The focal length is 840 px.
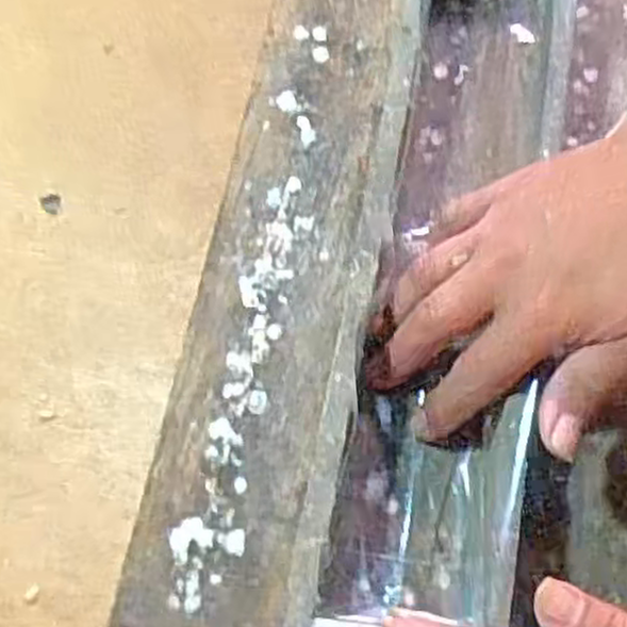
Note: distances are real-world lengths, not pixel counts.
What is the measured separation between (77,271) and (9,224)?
5.2 centimetres

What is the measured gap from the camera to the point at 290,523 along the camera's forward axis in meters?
0.374

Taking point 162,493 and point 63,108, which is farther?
point 63,108

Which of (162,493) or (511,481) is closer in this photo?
(511,481)

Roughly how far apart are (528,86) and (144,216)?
227mm

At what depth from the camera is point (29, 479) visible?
1.438 feet

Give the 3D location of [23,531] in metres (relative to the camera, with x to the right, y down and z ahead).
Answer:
(-0.144, 0.109, 0.431)

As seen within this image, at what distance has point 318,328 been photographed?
40.5 cm

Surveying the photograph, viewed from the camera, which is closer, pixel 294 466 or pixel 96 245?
pixel 294 466

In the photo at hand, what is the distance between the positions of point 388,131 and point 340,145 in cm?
5.1

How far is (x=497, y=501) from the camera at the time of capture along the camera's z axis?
34.8 cm

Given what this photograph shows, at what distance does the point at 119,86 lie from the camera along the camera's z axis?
51.8 cm

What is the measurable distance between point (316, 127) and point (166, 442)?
0.585ft

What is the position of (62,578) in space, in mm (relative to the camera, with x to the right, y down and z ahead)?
(-123, 130, 423)

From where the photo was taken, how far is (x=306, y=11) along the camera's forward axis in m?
0.459

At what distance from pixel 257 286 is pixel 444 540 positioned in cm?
14.8

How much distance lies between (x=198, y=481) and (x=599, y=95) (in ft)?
0.951

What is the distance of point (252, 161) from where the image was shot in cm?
43.3

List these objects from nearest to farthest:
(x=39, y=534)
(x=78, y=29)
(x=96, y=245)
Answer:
(x=39, y=534), (x=96, y=245), (x=78, y=29)

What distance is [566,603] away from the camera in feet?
0.949

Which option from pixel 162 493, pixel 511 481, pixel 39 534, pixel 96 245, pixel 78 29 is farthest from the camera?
pixel 78 29

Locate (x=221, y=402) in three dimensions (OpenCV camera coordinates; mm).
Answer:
(-42, 41, 393)

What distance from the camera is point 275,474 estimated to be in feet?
1.253
